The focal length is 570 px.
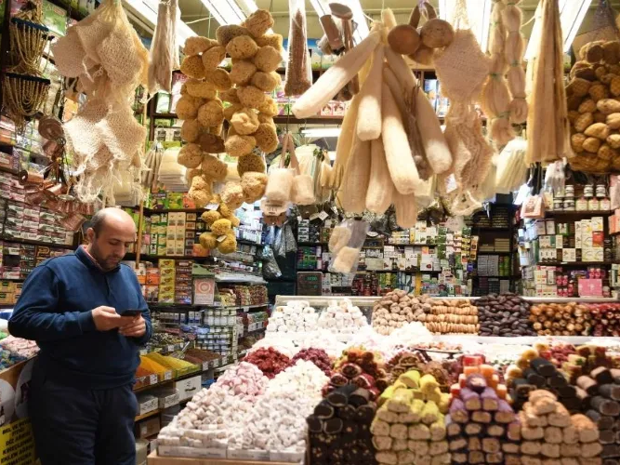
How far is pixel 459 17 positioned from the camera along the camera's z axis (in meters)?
2.20

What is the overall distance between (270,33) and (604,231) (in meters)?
5.44

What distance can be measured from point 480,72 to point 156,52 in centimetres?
155

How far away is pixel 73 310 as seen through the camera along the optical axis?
9.37 feet

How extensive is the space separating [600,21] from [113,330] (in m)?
3.06

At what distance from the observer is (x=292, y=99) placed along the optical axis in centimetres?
561

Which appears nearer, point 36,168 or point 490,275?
point 36,168

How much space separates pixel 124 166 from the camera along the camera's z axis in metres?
2.72

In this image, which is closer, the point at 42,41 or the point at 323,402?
the point at 323,402

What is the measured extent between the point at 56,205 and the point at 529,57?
3095 mm

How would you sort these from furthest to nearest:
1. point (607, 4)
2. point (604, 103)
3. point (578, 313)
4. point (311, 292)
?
point (311, 292) > point (578, 313) > point (607, 4) > point (604, 103)

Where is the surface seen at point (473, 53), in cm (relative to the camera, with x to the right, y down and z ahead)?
(59, -65, 205)

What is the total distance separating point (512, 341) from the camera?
3549 mm

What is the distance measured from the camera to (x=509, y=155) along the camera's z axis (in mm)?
3099

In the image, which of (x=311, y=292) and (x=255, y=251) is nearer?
(x=311, y=292)

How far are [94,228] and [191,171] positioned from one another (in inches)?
23.3

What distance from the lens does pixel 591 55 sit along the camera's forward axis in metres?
2.58

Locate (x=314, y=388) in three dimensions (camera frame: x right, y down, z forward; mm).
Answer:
(21, 699, 2539)

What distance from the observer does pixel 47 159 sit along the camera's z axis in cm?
495

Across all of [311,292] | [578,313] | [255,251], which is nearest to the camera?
[578,313]

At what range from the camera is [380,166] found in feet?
6.48

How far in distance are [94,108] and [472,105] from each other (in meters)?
1.68

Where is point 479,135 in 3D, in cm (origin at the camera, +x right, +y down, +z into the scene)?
(62, -36, 206)
